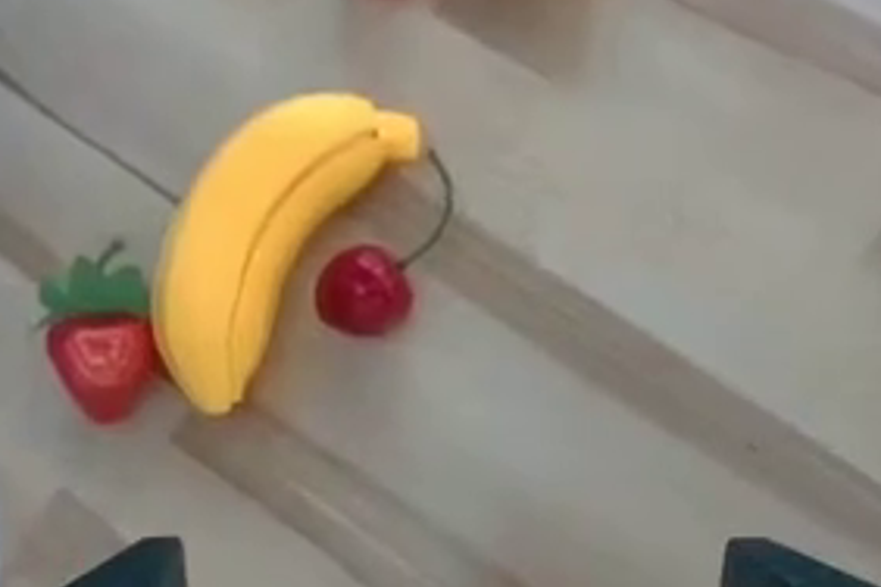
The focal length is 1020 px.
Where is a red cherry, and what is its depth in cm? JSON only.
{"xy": [363, 291], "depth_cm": 26.9}
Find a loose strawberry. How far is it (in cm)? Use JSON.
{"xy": [101, 354], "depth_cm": 27.5}
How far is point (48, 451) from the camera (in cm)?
30.5
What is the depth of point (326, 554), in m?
0.28
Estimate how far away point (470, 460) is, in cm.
27.6
